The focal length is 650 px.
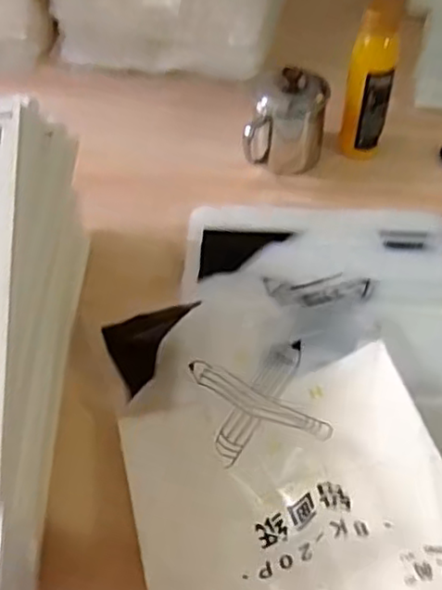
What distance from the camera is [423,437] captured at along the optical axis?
0.515m

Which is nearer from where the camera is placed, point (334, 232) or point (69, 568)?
point (69, 568)

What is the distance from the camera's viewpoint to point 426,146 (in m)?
0.827

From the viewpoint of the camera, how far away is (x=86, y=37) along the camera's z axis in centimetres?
90.0

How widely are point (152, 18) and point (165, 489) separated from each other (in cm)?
60.4

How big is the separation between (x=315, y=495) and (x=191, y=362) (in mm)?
175

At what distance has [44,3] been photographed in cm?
90.1

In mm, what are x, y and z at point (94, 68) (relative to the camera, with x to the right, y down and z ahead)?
(-169, -301, 930)

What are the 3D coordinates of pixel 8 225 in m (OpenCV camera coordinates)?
(-0.162, -0.051, 0.514)

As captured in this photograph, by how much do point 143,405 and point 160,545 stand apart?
129 millimetres

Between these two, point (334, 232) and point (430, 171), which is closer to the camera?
point (334, 232)

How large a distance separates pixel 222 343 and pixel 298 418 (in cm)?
10.7

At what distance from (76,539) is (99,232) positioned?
354 mm

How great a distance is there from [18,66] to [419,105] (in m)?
0.541

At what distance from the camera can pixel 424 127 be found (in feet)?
2.765

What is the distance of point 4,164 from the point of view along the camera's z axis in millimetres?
552

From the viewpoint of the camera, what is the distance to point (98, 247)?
756 mm

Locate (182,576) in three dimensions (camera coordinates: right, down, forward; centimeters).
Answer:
(-3.0, 21.3, 47.3)

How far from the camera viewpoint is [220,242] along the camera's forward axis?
71.7 cm

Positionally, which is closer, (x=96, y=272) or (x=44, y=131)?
(x=44, y=131)

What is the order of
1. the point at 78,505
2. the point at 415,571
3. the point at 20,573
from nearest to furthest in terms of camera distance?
the point at 415,571
the point at 20,573
the point at 78,505

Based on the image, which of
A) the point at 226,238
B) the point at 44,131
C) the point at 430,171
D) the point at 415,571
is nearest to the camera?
the point at 415,571

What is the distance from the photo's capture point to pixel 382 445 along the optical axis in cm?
51.8
